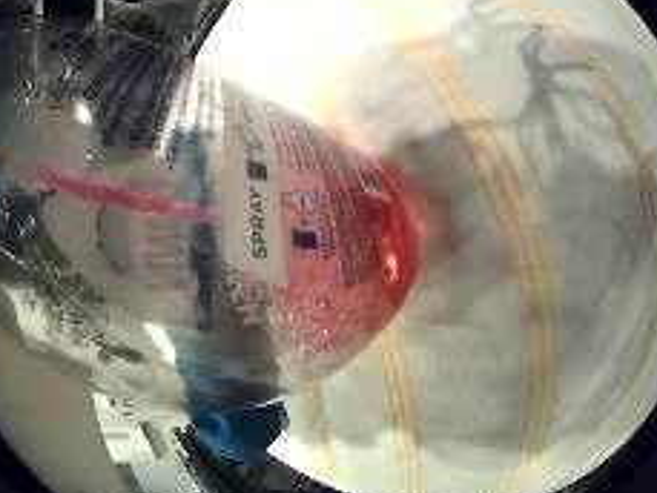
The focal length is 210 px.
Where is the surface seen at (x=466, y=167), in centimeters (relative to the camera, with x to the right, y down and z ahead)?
(5.8, -3.0, 7.6)

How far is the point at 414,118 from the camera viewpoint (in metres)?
0.087

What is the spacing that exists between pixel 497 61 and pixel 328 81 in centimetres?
10.7

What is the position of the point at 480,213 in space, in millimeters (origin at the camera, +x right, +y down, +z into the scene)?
(61, -11, 74)

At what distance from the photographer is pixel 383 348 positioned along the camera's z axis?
0.104m

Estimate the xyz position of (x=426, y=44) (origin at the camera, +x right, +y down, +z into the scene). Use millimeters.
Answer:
(55, -105, 76)

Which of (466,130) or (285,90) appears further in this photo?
(285,90)

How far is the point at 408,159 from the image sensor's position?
0.091 meters

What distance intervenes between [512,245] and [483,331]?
3.6 cm

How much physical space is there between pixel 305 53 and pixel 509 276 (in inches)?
8.20

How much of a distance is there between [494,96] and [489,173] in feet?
0.119

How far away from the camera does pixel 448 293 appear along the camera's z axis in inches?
3.30

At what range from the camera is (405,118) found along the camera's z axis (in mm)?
90

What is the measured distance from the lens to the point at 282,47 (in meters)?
0.154

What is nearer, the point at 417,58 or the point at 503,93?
the point at 503,93

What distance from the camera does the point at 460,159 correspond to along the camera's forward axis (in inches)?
3.02

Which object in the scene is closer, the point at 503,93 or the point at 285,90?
the point at 503,93

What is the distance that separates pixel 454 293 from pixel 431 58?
0.115 metres

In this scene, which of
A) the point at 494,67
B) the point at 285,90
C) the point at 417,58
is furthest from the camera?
the point at 285,90

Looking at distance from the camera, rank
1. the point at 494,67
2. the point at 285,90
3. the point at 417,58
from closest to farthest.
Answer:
1. the point at 494,67
2. the point at 417,58
3. the point at 285,90

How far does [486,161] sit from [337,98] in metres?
0.097

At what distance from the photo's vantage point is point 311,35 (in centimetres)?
12.8

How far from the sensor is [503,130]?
0.063 metres
